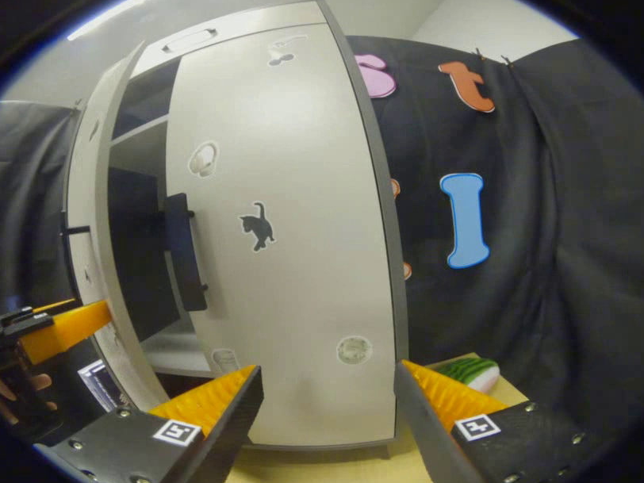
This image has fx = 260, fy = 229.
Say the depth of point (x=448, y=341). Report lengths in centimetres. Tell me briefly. The depth is 66.5 cm.
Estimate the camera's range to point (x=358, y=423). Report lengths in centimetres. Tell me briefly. It's about 28.1 cm away.
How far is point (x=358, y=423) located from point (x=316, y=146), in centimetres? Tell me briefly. Around 42.7 cm.
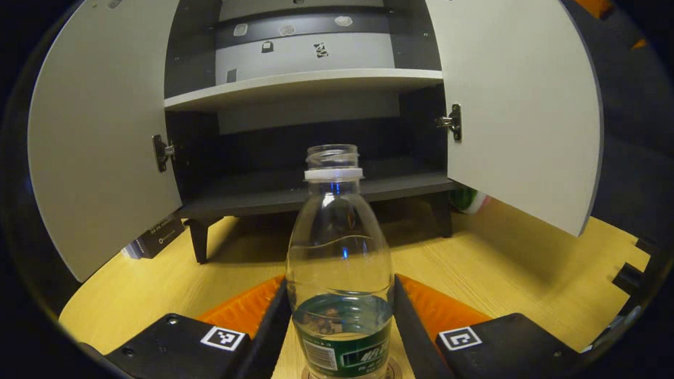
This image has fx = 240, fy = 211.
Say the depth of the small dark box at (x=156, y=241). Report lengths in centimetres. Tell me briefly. The depth is 40.7 cm.
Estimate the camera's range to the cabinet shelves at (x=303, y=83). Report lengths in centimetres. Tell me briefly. It's about 30.5 cm away.
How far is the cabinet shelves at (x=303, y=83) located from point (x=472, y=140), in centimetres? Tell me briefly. Around 26.2 cm.
